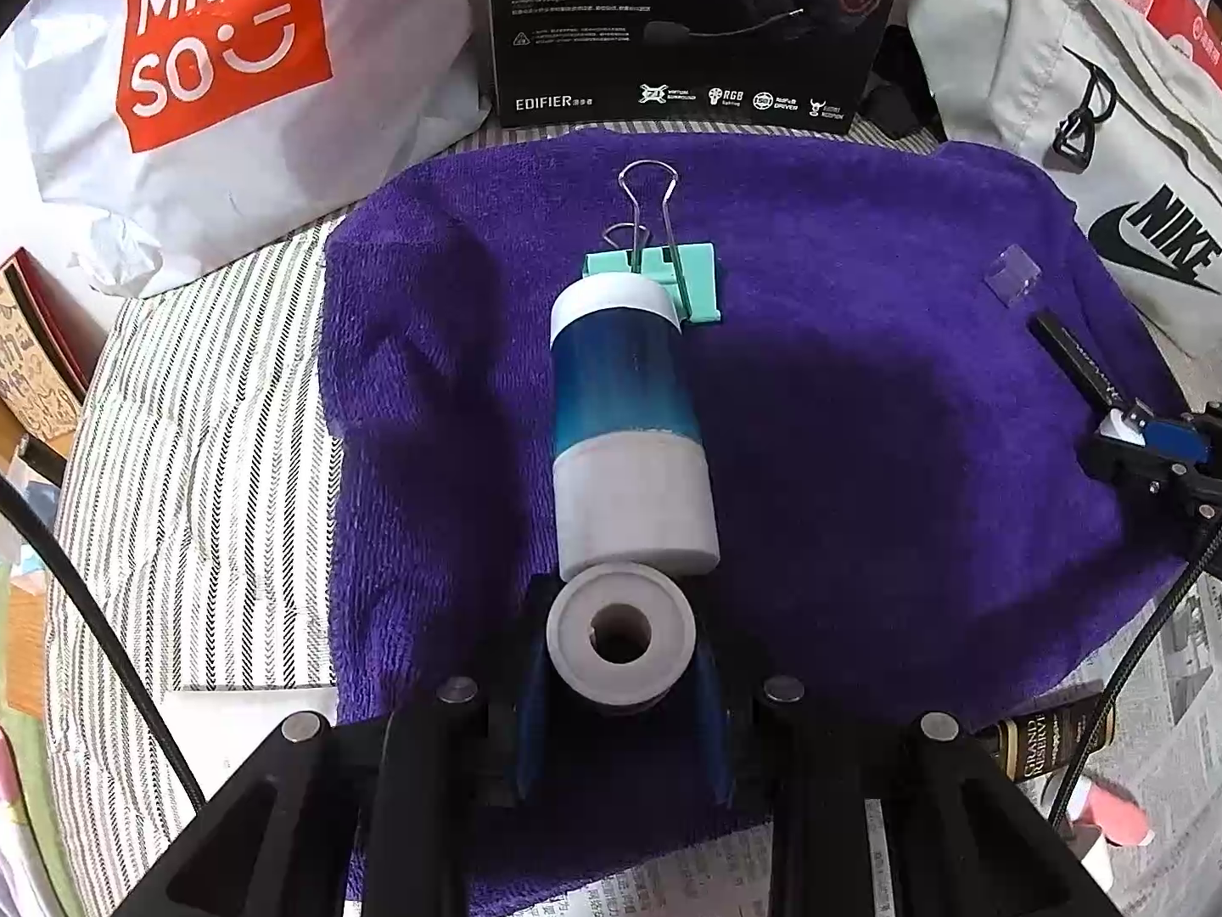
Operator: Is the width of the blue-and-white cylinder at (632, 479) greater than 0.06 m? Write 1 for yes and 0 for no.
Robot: 0
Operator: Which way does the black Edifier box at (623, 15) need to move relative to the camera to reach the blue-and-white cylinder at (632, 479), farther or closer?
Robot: closer
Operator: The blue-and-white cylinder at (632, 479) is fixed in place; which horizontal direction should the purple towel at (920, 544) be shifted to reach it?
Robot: left
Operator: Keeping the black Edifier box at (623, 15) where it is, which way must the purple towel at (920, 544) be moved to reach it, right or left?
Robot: left
